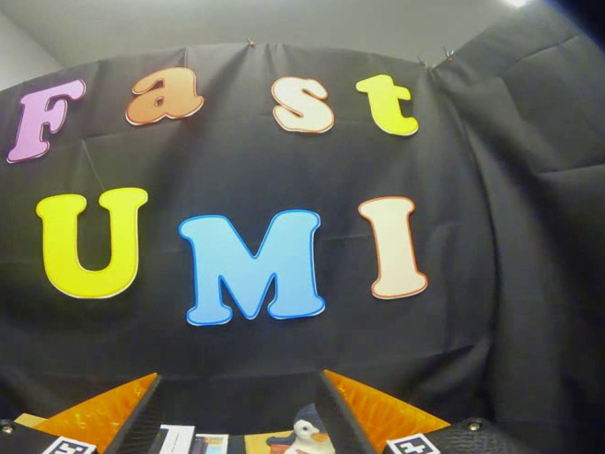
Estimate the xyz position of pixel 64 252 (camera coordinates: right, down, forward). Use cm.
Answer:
(-63.3, 6.2, 62.9)

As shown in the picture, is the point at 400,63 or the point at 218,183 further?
the point at 400,63

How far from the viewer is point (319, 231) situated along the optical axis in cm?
77.5

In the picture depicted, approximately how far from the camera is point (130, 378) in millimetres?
599

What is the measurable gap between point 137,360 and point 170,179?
1.834 ft

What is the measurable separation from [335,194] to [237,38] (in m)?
0.827

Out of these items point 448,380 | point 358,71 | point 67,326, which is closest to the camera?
point 67,326

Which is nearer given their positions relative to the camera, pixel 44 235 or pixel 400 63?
pixel 44 235

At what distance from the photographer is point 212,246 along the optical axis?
71.6 centimetres

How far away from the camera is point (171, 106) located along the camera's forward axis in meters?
0.780

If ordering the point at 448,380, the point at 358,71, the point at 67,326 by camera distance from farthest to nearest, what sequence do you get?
the point at 358,71
the point at 448,380
the point at 67,326

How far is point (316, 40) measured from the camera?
0.981 metres

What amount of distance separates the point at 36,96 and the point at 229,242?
1.022 metres

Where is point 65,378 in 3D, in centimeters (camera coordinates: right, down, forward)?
(-64.9, 47.9, 54.9)

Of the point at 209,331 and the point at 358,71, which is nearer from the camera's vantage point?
the point at 209,331

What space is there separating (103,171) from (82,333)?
0.525m

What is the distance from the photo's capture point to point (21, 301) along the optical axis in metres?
0.564

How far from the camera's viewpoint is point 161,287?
2.200 feet

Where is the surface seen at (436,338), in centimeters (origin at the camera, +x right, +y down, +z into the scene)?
(40.6, 35.0, 76.9)

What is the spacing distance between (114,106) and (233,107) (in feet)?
1.255

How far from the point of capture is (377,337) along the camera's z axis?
2.437ft

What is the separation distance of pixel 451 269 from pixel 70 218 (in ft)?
3.591

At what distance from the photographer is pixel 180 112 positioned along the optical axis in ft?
2.558
